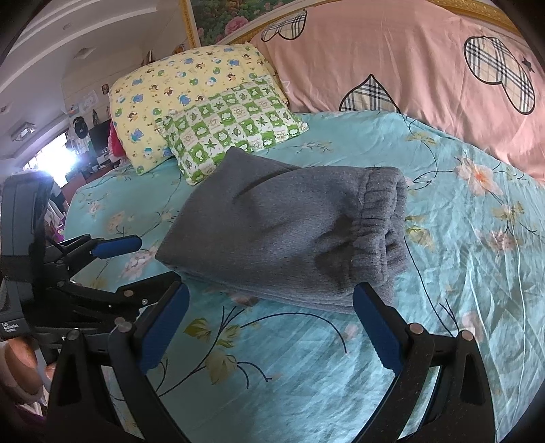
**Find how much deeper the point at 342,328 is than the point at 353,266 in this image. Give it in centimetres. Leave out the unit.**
2.2

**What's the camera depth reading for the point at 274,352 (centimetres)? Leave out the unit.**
15.0

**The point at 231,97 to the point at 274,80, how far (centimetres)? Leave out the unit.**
18.7

